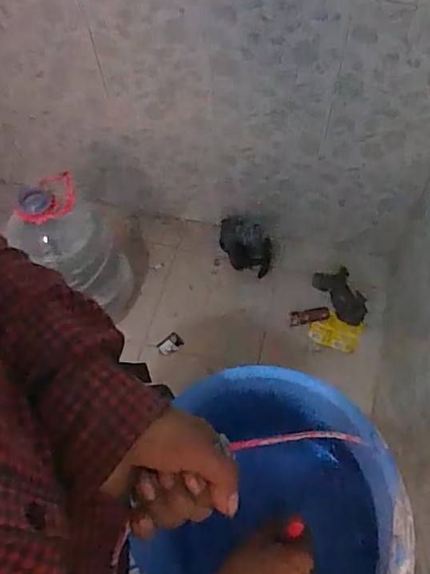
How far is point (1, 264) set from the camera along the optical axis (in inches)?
13.75

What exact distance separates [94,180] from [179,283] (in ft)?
1.19

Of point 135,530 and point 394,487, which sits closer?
point 135,530

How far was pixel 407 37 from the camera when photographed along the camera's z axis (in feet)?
2.58

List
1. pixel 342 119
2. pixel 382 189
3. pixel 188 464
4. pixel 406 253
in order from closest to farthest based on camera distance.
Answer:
pixel 188 464, pixel 342 119, pixel 382 189, pixel 406 253

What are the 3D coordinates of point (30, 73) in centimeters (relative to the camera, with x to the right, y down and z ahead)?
(-41.0, -48.0, 113.7)

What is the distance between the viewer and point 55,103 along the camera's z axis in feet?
3.92

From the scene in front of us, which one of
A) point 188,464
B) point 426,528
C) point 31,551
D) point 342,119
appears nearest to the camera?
point 31,551

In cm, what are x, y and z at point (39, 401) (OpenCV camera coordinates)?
(-10.3, 6.6, 31.8)

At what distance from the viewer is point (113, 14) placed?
0.93 m

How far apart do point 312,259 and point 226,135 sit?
442mm

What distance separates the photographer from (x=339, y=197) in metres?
1.20

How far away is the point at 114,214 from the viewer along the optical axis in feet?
4.82

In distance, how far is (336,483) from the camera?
627 millimetres

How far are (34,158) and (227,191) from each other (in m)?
0.53

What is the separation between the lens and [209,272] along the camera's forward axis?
4.582ft

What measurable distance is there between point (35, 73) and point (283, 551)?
1072 mm

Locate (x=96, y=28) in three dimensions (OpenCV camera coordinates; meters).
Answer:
(-0.227, -0.501, 0.966)

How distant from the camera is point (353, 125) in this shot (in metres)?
1.00

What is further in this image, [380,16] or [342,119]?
[342,119]

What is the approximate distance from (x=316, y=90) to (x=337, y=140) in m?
0.14

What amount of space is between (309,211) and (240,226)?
0.18 meters
